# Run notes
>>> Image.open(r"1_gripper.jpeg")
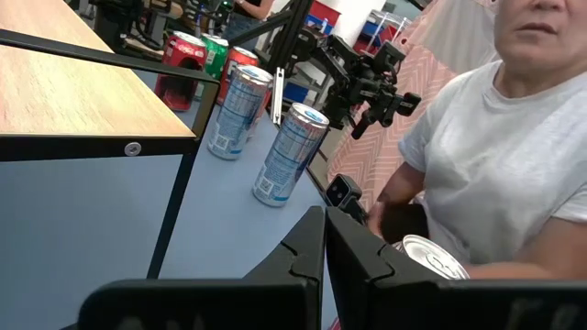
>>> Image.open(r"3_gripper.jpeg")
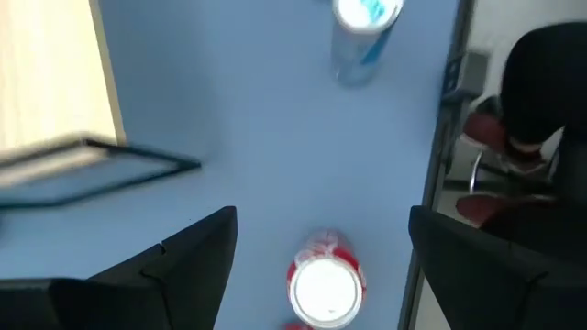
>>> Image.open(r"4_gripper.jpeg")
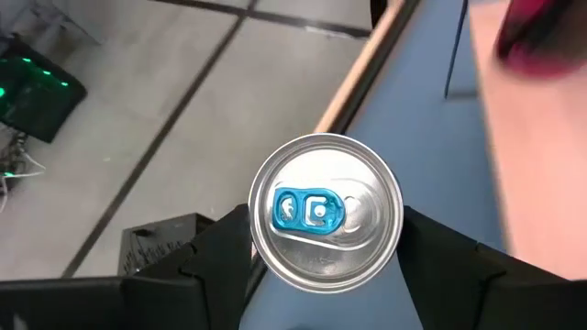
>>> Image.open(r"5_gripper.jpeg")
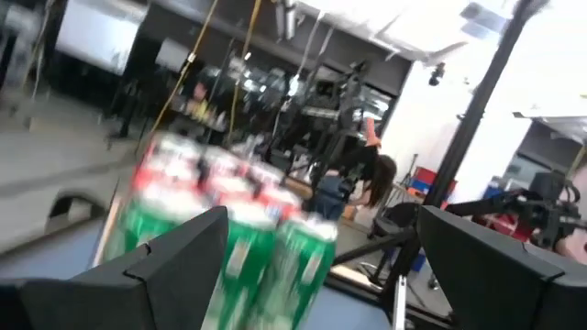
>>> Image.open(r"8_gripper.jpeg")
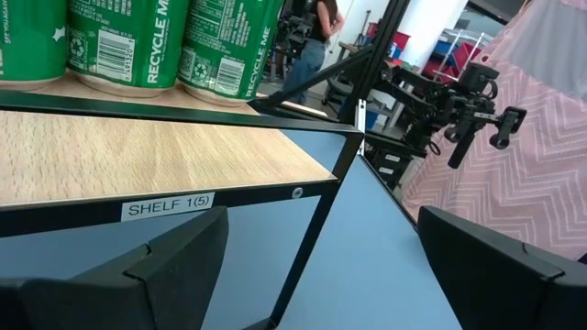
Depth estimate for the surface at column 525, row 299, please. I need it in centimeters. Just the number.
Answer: 6.3
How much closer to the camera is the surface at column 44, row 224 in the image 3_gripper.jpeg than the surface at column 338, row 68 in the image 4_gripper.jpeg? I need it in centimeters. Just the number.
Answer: 117.0
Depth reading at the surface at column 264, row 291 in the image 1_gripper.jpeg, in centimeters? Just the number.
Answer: 3.5
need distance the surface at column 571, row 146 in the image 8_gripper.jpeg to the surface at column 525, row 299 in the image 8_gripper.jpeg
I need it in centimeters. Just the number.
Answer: 246.1
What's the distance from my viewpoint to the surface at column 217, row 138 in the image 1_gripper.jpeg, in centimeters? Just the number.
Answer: 46.4
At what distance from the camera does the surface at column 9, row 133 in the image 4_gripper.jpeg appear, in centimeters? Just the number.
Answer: 220.2
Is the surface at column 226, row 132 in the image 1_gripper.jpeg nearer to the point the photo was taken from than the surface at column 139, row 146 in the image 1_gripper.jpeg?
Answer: no
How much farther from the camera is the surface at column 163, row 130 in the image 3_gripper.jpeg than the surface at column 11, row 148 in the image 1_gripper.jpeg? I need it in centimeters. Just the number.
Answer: 27.0
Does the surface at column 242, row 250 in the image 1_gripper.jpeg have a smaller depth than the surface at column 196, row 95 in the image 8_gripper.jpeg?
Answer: no
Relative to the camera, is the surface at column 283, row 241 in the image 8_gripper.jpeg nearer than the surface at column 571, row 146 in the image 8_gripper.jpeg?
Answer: yes
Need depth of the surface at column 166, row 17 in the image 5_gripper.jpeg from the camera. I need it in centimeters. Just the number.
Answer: 382.3
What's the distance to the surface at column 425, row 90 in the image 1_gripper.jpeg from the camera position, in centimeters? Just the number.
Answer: 249.9
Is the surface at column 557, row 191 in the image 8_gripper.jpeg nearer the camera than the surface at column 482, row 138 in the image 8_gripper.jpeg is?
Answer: yes
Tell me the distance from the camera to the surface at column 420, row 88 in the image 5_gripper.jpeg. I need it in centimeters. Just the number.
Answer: 409.4
